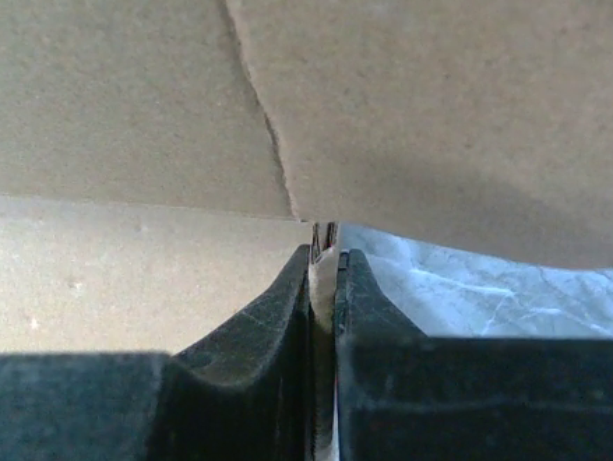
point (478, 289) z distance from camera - 167 mm
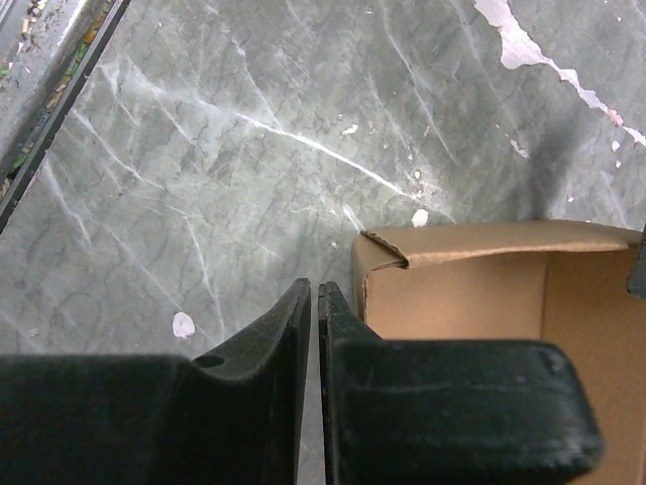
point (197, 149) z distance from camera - 148 mm
